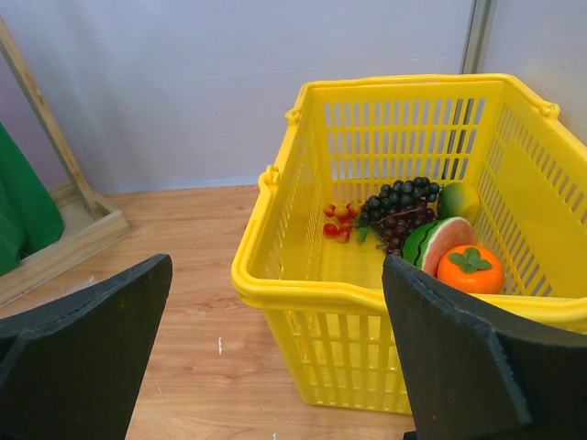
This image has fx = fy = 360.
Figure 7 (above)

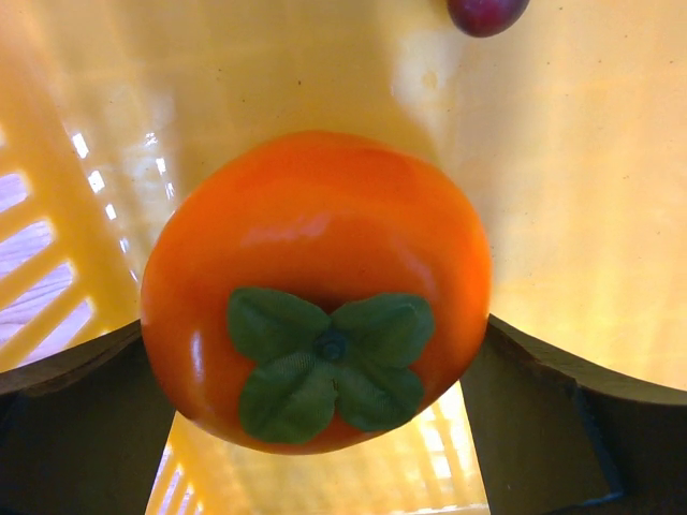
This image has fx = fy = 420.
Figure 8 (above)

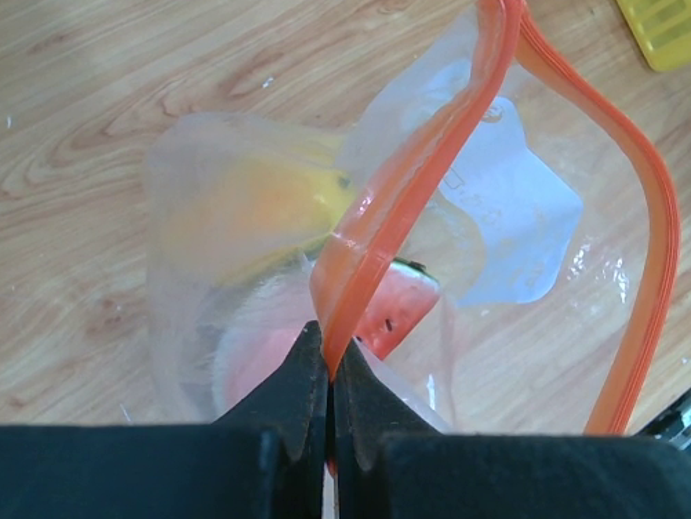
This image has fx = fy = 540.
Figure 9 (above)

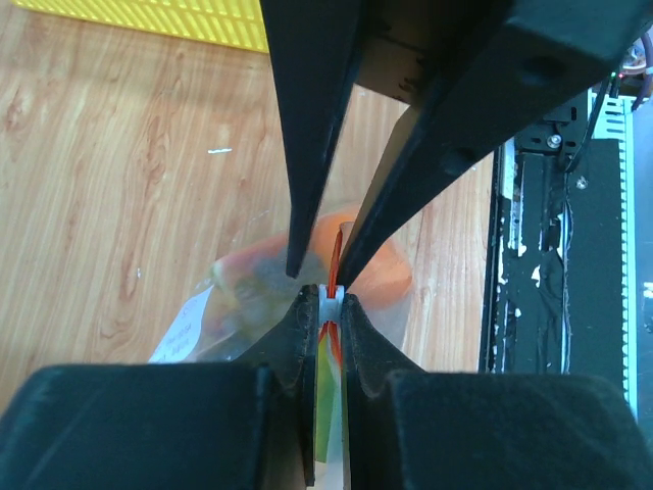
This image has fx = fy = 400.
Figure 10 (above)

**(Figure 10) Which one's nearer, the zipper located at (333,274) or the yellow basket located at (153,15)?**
The zipper

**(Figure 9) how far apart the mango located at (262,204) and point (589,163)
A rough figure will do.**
Approx. 10 in

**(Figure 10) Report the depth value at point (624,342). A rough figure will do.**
Approx. 14 in

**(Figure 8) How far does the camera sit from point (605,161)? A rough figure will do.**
Approx. 5 in

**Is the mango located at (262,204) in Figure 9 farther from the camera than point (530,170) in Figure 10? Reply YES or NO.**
NO

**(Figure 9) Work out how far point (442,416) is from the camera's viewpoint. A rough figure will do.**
Approx. 14 in

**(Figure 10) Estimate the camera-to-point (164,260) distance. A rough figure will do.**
Approx. 16 in

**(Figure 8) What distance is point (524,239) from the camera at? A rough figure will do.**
Approx. 6 in

